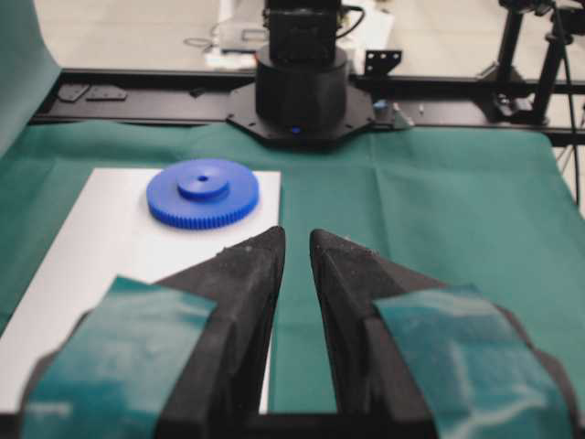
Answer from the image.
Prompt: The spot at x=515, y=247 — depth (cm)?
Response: Its depth is about 51.4 cm.

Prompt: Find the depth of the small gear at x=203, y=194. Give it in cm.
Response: 53.7 cm from the camera.

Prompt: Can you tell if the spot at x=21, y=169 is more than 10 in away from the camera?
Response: yes

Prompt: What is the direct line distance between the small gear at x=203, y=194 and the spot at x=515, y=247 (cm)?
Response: They're about 28.4 cm apart.

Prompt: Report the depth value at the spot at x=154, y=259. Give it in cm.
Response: Somewhere near 48.9 cm.

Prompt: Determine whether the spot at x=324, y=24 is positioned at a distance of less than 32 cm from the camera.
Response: no

